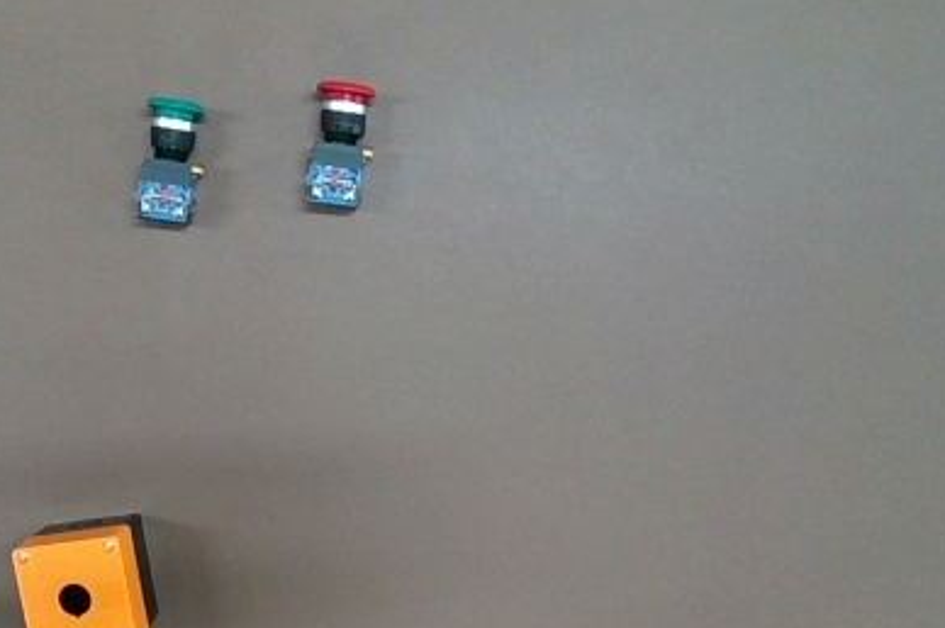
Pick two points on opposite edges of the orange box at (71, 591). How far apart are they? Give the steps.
Actual size ~ 8.3 cm
Opposite edges: (22, 600), (149, 577)
Apparent size = sqrt((149 - 22)**2 + (600 - 577)**2) = 129 px
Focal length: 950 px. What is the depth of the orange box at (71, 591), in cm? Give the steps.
Depth = focal length * actual size / apparent size = 950 * 8.3 / 129 = 61.1 cm
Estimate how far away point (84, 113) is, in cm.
63.0
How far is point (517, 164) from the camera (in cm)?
62.6
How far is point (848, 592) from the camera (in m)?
0.663
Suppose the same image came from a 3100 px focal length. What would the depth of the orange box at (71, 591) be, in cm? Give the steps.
Depth = focal length * actual size / apparent size = 3100 * 8.3 / 129 = 199.5 cm
